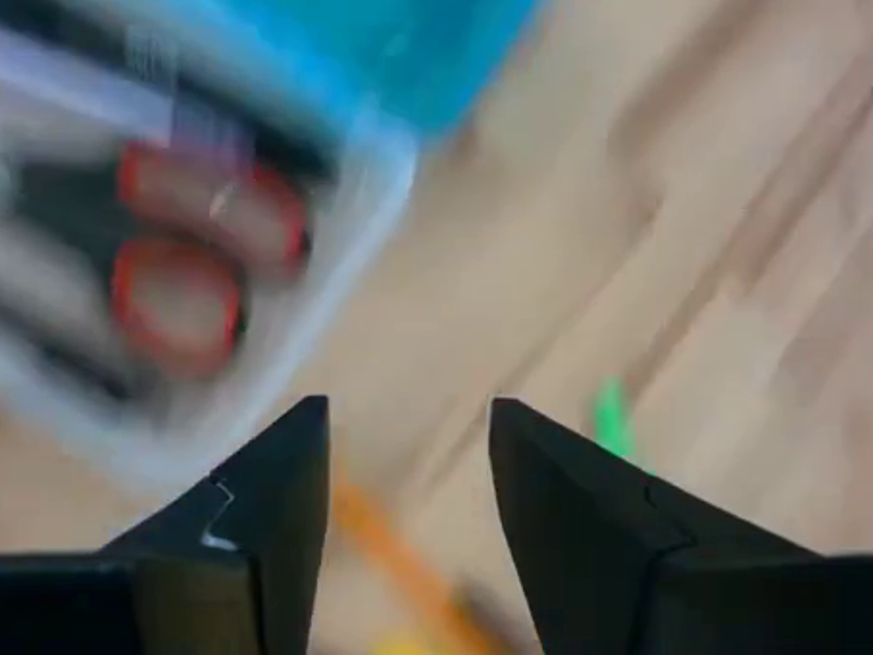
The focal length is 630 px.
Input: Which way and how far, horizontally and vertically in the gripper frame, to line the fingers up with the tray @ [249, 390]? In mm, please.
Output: 47 mm left, 44 mm down.
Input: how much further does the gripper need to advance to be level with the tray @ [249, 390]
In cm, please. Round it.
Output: Approx. 10 cm.
